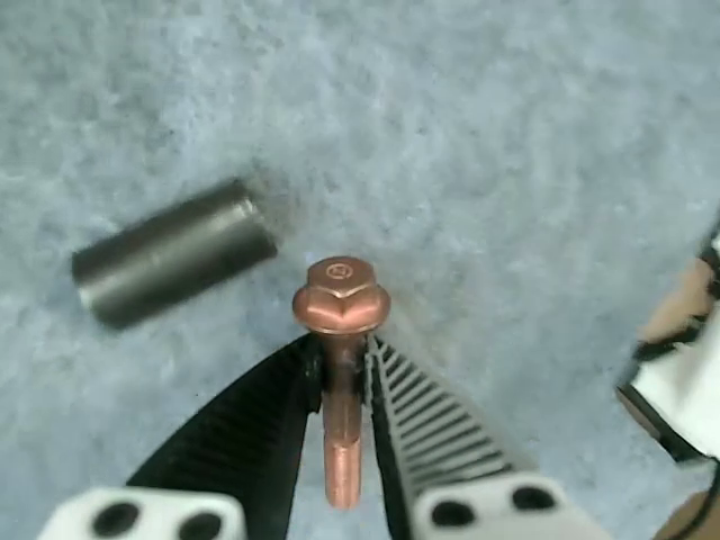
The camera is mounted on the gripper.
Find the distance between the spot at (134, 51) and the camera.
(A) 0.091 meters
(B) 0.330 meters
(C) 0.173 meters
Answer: (A) 0.091 meters
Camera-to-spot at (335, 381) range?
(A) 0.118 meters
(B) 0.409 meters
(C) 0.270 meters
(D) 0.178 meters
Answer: (A) 0.118 meters
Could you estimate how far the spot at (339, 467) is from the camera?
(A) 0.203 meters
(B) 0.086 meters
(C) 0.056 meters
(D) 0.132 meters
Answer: (D) 0.132 meters
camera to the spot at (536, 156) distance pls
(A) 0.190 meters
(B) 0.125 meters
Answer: (B) 0.125 meters
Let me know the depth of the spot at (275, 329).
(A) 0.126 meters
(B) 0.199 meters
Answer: (A) 0.126 meters
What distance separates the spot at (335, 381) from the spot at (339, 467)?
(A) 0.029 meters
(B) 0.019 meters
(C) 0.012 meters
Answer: (A) 0.029 meters
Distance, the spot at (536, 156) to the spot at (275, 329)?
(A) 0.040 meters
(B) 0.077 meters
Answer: (B) 0.077 meters
